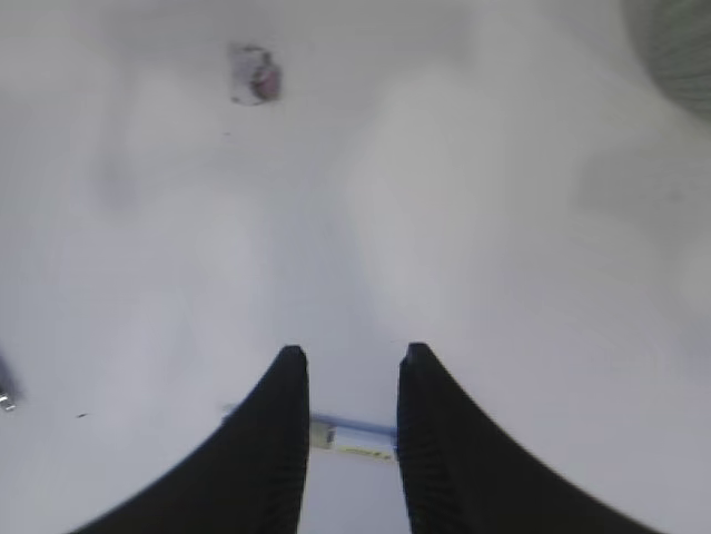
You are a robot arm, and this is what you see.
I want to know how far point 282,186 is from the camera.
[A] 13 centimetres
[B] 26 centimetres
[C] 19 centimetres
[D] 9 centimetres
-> B
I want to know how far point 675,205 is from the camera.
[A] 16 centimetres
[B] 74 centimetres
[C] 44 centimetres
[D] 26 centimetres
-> D
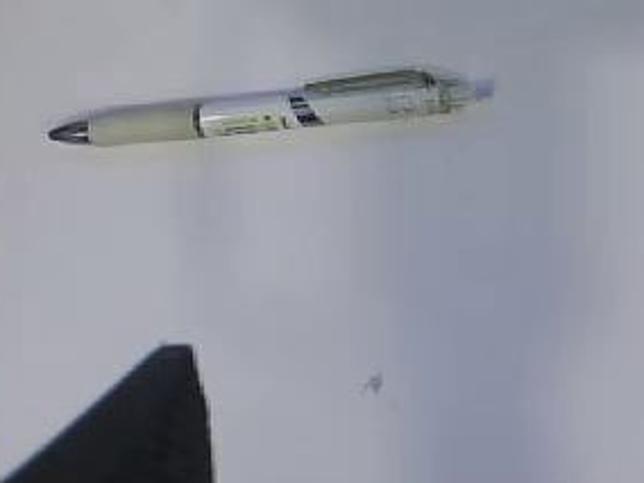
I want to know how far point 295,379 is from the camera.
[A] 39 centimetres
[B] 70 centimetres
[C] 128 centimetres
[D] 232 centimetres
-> A
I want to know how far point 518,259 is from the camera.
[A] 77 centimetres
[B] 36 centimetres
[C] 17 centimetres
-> B
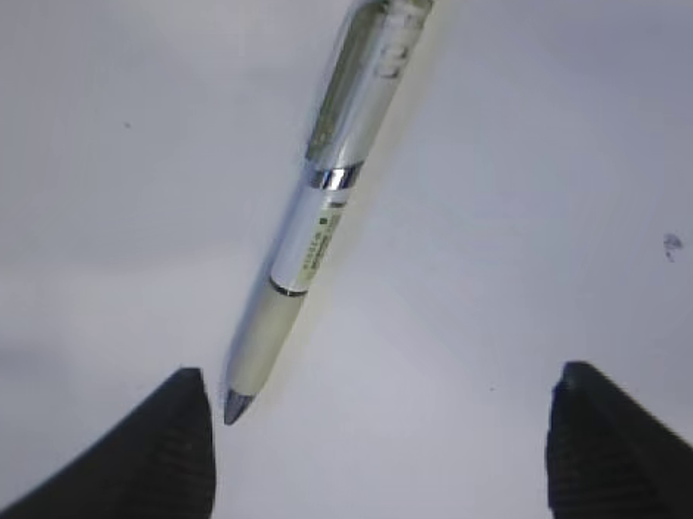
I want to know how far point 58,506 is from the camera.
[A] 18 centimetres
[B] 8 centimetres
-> B
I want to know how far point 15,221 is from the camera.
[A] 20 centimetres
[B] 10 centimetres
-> A
